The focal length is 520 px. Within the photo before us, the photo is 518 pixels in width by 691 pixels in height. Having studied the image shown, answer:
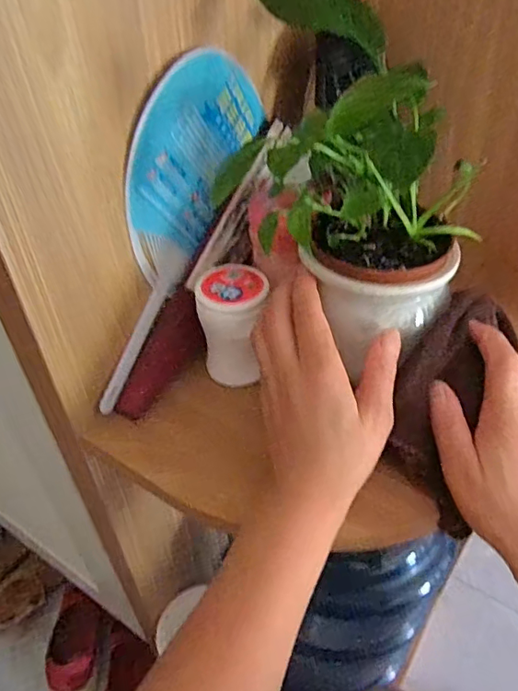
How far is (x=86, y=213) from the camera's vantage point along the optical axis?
0.315 m

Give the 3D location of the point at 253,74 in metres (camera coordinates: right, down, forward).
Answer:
(-0.004, -0.205, 0.397)

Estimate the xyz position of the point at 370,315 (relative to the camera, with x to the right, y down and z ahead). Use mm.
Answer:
(75, -20, 345)

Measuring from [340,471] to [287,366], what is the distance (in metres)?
0.071

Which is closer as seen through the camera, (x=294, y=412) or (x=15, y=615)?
(x=294, y=412)

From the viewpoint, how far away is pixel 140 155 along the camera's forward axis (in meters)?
0.331

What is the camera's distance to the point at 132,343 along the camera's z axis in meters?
0.391

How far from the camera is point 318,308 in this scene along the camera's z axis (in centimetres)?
32.4

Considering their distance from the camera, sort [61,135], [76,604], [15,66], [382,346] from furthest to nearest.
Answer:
1. [76,604]
2. [382,346]
3. [61,135]
4. [15,66]

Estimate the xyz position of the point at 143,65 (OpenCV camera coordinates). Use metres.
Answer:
(-0.067, -0.165, 0.312)

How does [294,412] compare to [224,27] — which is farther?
[224,27]

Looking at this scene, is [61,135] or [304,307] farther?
[304,307]

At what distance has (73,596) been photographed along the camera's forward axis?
870 mm

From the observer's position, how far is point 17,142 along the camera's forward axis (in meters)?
0.265

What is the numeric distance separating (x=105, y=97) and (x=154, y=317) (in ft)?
0.517

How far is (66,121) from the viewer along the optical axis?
0.933 feet

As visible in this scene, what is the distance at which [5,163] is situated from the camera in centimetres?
26.4

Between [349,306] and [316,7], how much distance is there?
182mm

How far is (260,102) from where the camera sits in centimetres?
41.7

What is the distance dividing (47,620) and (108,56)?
3.229 ft

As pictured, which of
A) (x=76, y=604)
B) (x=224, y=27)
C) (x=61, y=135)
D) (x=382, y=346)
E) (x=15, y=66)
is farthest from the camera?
(x=76, y=604)

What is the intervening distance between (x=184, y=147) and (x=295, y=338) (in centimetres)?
15.5

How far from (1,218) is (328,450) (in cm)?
21.3
